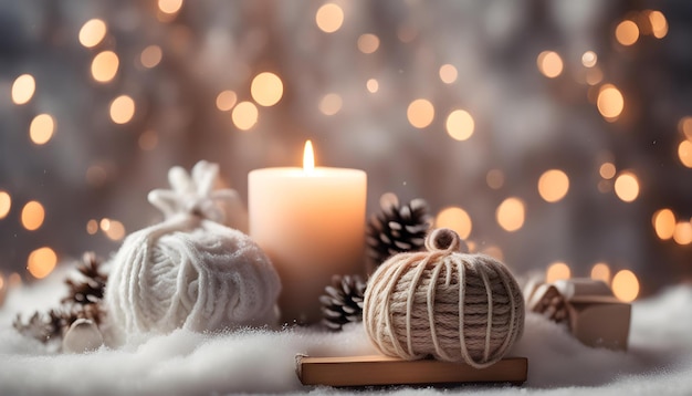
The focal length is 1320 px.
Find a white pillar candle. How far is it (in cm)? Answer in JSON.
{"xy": [307, 229], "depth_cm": 86.3}
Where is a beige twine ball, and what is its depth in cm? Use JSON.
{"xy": [443, 304], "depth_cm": 73.8}
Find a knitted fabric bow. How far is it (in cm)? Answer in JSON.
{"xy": [195, 194], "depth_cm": 86.8}
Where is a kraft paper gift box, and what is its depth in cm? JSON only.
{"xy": [584, 311], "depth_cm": 84.2}
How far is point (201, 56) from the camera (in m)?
1.010
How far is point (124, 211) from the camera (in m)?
1.010
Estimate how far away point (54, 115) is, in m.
0.995
